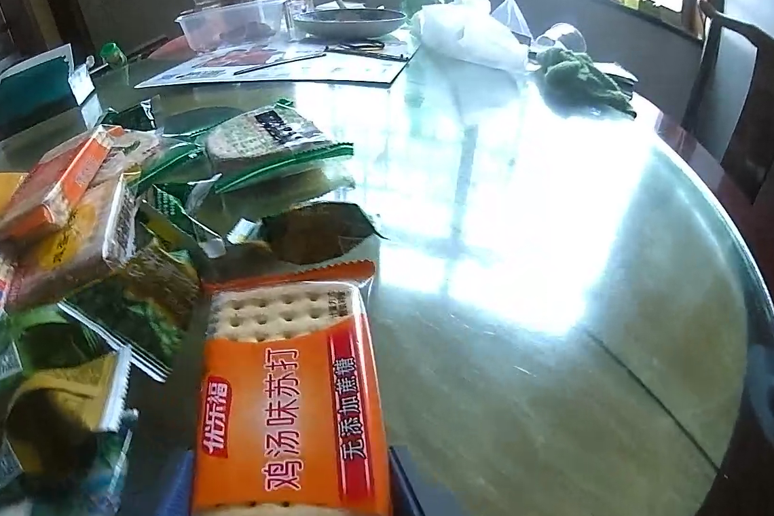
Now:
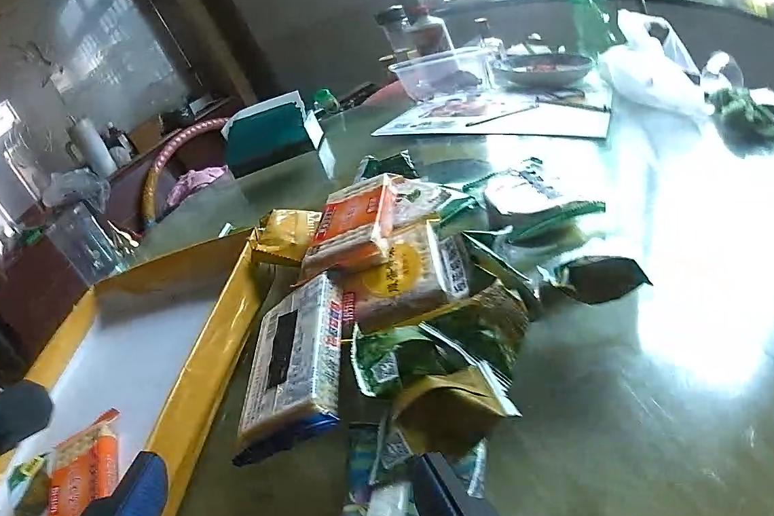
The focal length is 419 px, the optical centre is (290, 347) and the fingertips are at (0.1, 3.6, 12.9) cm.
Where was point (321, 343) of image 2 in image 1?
out of view
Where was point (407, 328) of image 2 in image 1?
[44, 309]
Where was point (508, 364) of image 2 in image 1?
[165, 347]
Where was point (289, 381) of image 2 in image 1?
out of view
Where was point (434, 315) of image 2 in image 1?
[80, 289]
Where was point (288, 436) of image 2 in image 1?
out of view
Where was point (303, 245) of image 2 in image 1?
out of view
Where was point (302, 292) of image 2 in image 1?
out of view
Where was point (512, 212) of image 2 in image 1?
[227, 158]
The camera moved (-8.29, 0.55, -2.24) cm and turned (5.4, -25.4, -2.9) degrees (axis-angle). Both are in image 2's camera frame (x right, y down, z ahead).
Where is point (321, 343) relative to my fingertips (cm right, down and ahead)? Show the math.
Same point in image 1: out of view, so can't triangulate
Depth by eye ≈ 21.5 cm
Right of the camera = (x - centre x) * depth / focal length = (321 - 290) * 21.5 / 419 = 1.6 cm
Down from the camera = (y - centre y) * depth / focal length = (343 - 347) * 21.5 / 419 = -0.2 cm
Offset = (right, down, depth) - fingertips = (1.6, -0.2, 21.5) - (0.1, 3.6, 12.9) = (1.5, -3.8, 8.6) cm
If I closed now, would that point be between the fingertips? no
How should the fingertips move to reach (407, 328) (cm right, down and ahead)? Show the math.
Same point in image 1: (44, 309)
Lens distortion: too large to triangulate
Depth by eye ≈ 19.9 cm
Right of the camera = (x - centre x) * depth / focal length = (407 - 290) * 19.9 / 419 = 5.6 cm
Down from the camera = (y - centre y) * depth / focal length = (328 - 347) * 19.9 / 419 = -0.9 cm
Offset = (right, down, depth) - fingertips = (5.6, -0.9, 19.9) - (0.1, 3.6, 12.9) = (5.5, -4.5, 7.0) cm
If I closed now, would that point be between the fingertips? no
